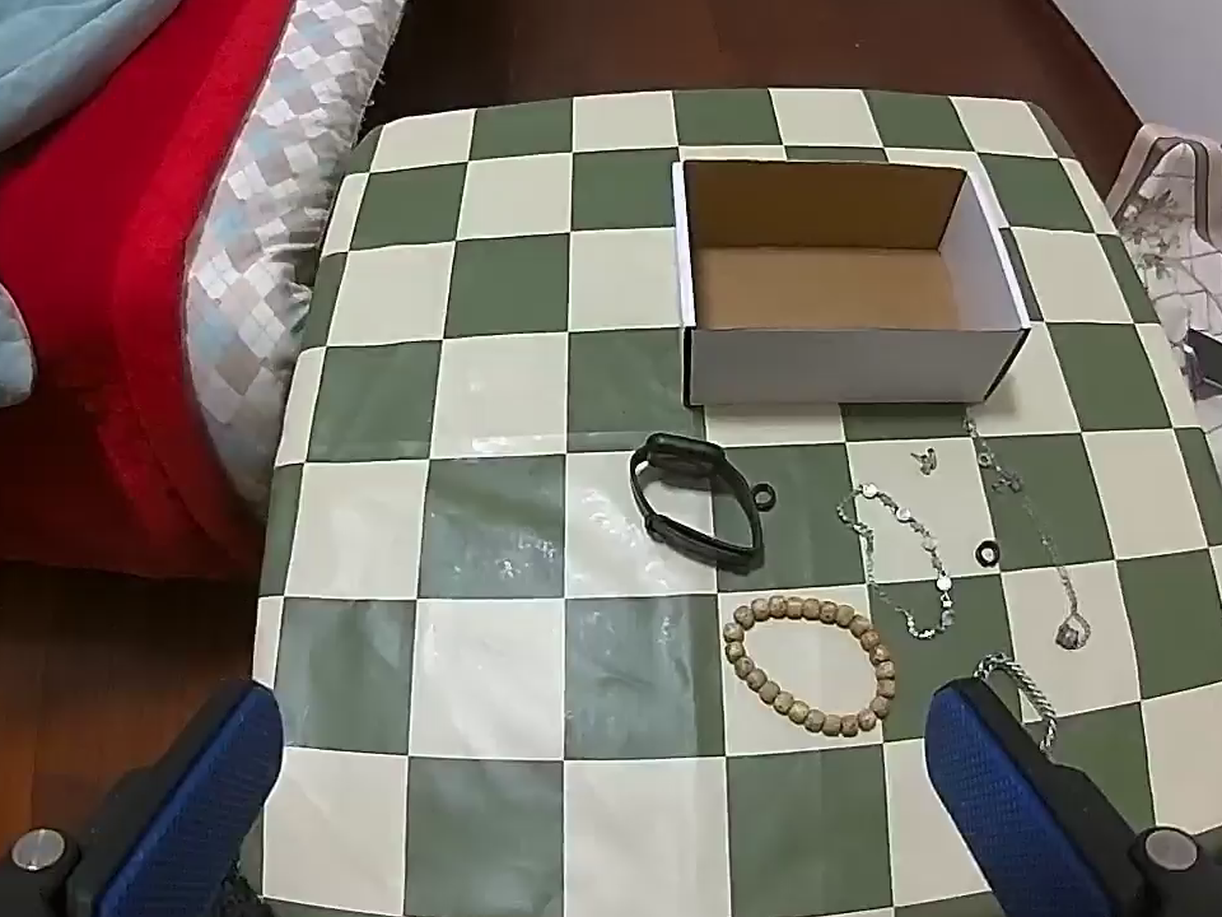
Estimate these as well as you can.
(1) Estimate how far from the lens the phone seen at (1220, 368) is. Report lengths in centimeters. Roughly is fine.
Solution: Its depth is about 68 centimeters.
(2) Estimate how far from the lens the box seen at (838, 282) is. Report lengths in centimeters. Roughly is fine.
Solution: Its depth is about 46 centimeters.
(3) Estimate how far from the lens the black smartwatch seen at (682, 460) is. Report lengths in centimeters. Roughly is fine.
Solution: Its depth is about 39 centimeters.
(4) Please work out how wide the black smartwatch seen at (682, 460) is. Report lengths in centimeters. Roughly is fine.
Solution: 7 centimeters, roughly.
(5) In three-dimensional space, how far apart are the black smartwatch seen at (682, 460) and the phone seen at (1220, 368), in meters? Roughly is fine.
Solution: Just about 0.73 meters.
